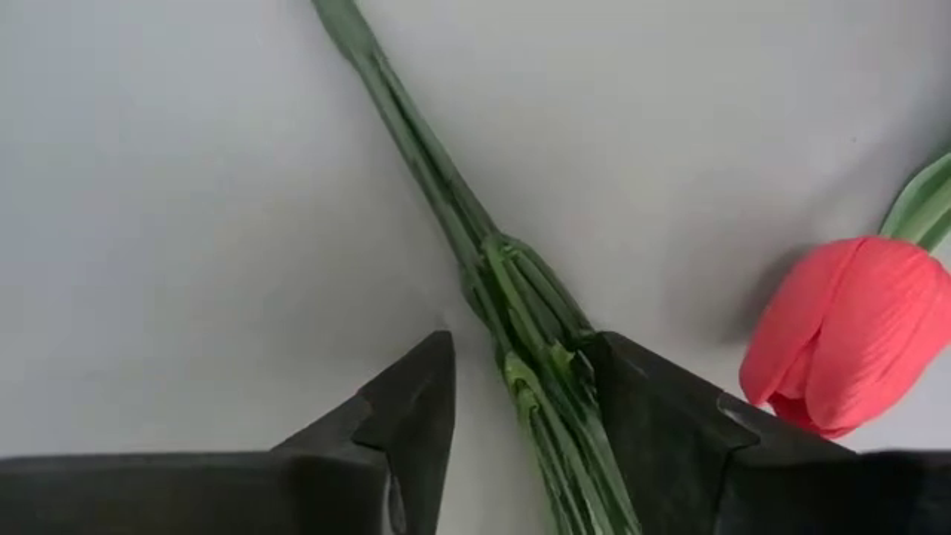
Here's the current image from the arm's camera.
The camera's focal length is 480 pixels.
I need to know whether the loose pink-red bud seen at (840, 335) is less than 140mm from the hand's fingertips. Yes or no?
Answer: Yes.
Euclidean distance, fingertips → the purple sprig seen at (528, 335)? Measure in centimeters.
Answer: Looks like 0.7cm.
